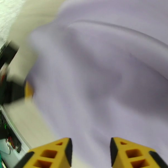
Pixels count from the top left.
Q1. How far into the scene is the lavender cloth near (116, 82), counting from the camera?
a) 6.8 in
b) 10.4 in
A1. a) 6.8 in

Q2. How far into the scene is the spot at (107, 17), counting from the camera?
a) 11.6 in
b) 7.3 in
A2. b) 7.3 in

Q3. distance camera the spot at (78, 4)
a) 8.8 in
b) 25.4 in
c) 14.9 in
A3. a) 8.8 in

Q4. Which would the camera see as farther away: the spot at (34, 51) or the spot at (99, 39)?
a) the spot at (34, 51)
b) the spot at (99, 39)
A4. a) the spot at (34, 51)

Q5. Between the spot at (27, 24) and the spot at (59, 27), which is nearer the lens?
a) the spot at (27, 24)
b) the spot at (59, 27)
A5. b) the spot at (59, 27)

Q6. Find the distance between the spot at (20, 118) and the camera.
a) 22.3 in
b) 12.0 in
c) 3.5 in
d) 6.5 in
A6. b) 12.0 in

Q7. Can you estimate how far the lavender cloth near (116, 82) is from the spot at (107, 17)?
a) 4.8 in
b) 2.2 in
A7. a) 4.8 in

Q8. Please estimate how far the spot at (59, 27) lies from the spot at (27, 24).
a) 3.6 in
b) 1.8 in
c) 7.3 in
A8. c) 7.3 in

